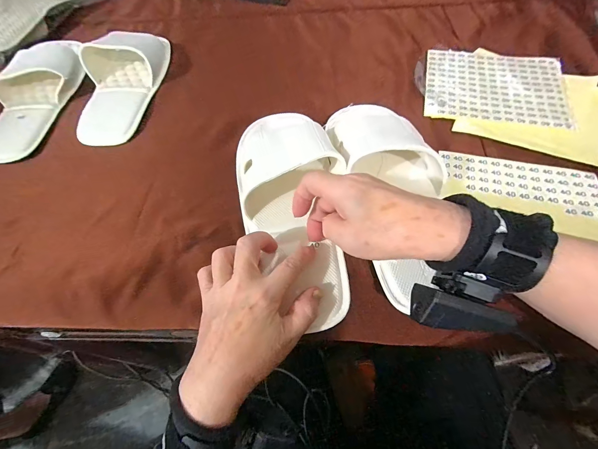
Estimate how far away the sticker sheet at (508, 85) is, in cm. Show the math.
Endpoints: (425, 81), (565, 93)
Physical span ≈ 19.8 cm
Span in the image = √((565 - 425)² + (93 - 81)²) = 141 px
Focal length ≈ 280 px
Depth = focal length · physical span / span in the image = 280 · 19.8 / 141 = 39.3 cm
